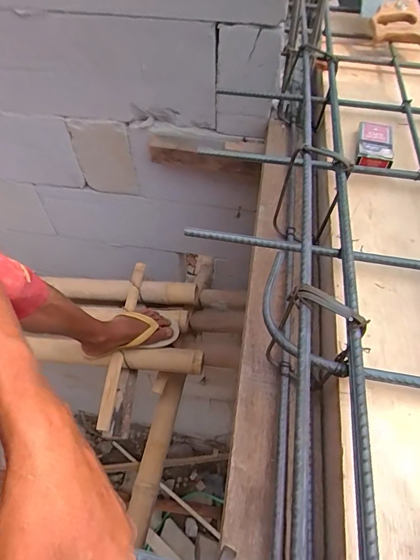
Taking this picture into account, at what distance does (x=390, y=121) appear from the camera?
2.003 feet

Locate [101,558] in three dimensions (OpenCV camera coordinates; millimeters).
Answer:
(-56, 143, 196)

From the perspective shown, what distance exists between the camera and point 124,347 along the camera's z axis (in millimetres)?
910

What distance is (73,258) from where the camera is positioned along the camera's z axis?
3.851ft

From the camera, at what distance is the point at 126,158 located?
86.2cm

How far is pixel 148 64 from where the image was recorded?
689 millimetres

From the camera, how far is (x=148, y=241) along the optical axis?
1.075 metres

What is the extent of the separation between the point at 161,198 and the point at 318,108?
42.6 cm

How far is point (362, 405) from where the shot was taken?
0.894 ft

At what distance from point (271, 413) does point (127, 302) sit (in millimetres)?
660

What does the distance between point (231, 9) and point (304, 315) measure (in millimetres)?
508

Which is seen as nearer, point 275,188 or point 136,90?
point 275,188

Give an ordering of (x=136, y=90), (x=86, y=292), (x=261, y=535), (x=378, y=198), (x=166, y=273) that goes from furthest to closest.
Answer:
1. (x=166, y=273)
2. (x=86, y=292)
3. (x=136, y=90)
4. (x=378, y=198)
5. (x=261, y=535)

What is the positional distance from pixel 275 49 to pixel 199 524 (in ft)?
8.506

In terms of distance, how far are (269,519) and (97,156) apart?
2.564ft

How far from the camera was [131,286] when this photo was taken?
40.15 inches

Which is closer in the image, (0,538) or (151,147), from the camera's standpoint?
(0,538)

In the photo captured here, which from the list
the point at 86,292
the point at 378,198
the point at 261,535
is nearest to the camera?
the point at 261,535

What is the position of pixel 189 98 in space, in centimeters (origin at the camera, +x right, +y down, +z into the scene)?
(-3.9, -34.6, 72.7)

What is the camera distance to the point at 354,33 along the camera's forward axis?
741mm

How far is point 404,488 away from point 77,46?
789mm

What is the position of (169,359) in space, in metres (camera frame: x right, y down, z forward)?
(-0.098, 0.193, 0.923)

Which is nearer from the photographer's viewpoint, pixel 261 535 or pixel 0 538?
pixel 0 538
